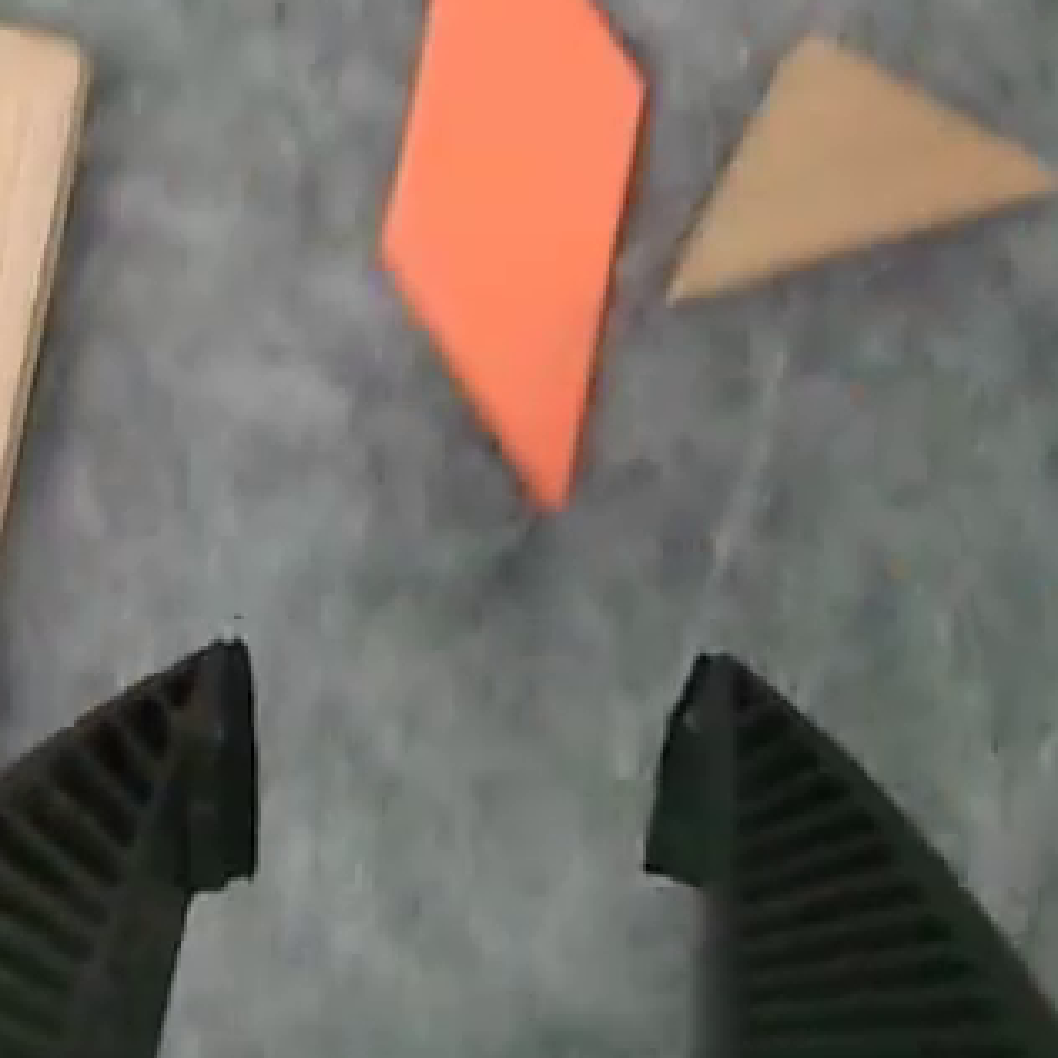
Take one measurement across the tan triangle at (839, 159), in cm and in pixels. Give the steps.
True size: about 2.5 cm
Endpoints: (804, 41), (865, 247)
Size in the image = sqrt((865 - 804)^2 + (247 - 41)^2) = 215 px
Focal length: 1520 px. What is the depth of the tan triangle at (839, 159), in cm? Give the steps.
Depth = focal length * true size / size in the image = 1520 * 2.5 / 215 = 17.7 cm
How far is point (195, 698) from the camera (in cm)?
11.6
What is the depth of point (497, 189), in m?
0.171
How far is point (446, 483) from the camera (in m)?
0.176
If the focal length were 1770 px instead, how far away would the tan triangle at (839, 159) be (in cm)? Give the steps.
Depth = focal length * true size / size in the image = 1770 * 2.5 / 215 = 20.6 cm
